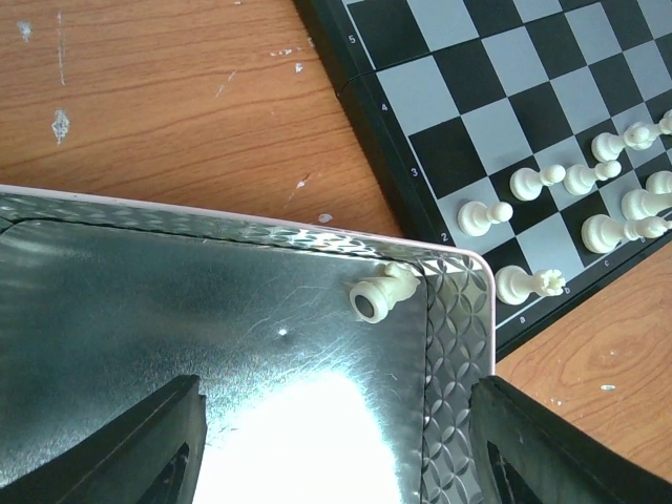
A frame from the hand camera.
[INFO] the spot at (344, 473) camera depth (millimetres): 169
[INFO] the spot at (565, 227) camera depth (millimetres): 205
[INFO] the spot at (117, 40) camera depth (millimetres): 164
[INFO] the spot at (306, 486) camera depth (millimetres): 163
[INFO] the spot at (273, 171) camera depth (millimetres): 178
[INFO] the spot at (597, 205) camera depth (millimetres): 214
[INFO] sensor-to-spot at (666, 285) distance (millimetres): 249
